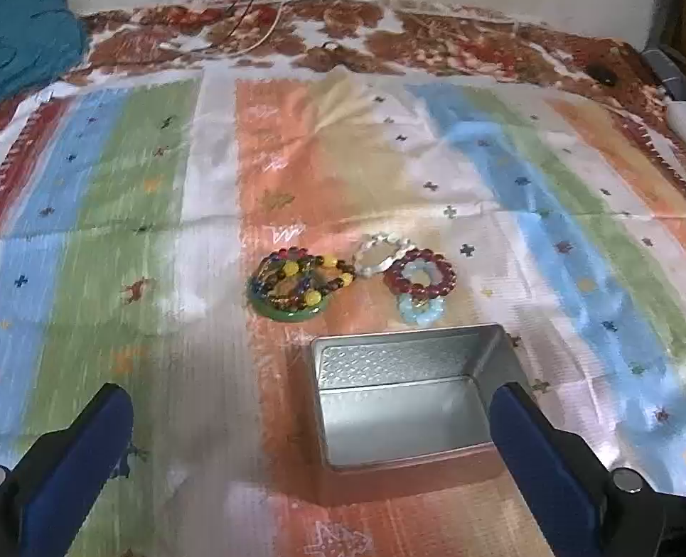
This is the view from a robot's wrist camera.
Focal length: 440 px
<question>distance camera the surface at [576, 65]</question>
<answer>Approx. 0.967 meters</answer>
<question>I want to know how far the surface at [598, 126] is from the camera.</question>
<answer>Approx. 0.796 meters</answer>
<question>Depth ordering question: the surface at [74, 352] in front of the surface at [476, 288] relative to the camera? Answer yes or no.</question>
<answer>Yes</answer>
